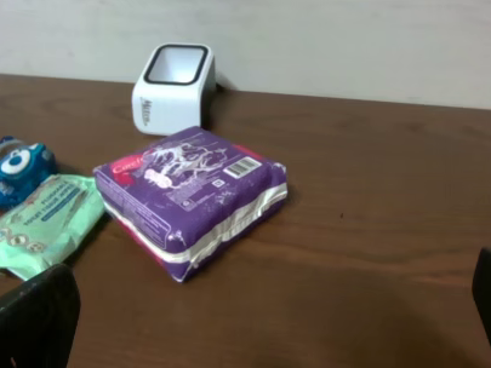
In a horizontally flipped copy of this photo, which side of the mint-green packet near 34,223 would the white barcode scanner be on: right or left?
left
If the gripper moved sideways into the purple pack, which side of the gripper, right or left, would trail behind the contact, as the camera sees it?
right
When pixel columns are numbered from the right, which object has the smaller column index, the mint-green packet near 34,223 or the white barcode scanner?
the white barcode scanner
